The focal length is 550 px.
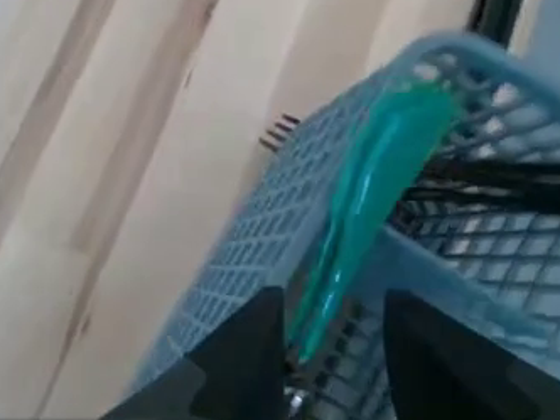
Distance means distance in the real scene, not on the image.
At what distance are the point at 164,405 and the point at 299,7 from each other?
0.901ft

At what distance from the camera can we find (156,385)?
0.217ft

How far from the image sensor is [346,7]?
0.311 meters

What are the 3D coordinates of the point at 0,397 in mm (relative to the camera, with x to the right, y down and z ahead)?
(-121, 81, 237)

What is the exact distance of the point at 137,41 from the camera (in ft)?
0.886

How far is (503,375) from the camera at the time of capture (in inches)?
2.74

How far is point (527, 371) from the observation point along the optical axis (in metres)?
0.071

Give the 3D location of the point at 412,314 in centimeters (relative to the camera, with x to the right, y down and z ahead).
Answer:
(2.2, 1.8, 9.1)

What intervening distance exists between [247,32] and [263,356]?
0.243 meters

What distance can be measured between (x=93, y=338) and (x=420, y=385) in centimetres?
20.2

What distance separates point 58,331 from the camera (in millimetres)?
247

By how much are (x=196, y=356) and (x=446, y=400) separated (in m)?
0.035

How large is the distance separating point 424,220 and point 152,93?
0.150 m

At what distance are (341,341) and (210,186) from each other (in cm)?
10.1

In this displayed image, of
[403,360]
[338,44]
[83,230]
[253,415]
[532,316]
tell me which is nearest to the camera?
[253,415]

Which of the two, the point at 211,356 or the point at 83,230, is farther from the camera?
the point at 83,230

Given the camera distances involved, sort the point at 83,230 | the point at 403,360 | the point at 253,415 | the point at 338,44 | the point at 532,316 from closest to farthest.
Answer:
1. the point at 253,415
2. the point at 403,360
3. the point at 532,316
4. the point at 83,230
5. the point at 338,44

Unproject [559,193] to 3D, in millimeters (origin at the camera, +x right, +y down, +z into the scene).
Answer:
(101, -6, 197)

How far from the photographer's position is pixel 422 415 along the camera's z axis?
3.26 inches

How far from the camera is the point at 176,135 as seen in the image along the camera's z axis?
0.272 meters

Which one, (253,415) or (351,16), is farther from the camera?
(351,16)

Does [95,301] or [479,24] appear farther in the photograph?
[479,24]

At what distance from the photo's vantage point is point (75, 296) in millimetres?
251
